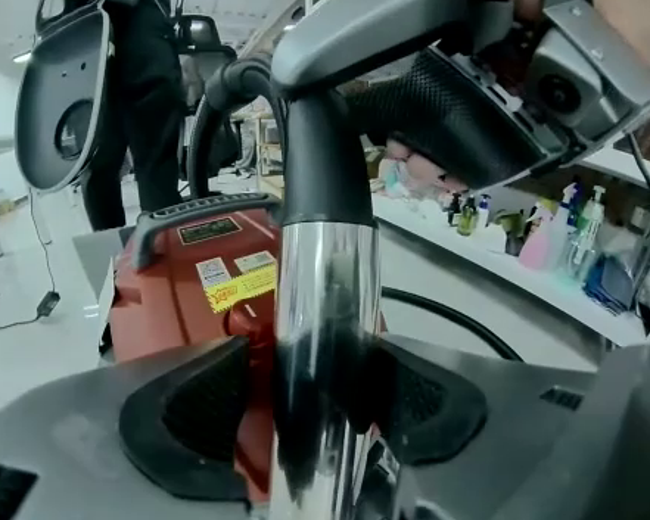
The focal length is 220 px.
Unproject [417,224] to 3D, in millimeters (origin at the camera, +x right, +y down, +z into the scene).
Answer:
(406, -147, 939)

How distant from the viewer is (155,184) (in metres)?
0.562

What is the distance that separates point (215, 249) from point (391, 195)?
45.44 inches

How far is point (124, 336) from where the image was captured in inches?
4.60

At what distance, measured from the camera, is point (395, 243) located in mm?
1153

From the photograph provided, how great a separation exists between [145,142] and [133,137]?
44 mm

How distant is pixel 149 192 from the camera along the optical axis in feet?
1.850

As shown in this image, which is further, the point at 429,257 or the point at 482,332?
the point at 429,257

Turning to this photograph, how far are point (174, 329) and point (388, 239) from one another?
1175 mm

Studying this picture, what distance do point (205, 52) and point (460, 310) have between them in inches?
61.65

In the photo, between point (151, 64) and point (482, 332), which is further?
point (482, 332)

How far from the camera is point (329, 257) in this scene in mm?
84

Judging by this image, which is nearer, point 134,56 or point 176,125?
point 134,56

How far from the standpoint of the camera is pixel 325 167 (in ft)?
0.244

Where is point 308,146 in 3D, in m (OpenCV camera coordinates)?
(-0.005, -0.041, 0.075)

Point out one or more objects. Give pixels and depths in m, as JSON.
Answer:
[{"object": "chrome wand tube", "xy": [317, 338], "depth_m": 0.085}]

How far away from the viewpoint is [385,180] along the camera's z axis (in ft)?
4.194

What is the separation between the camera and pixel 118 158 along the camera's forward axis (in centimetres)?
49.7
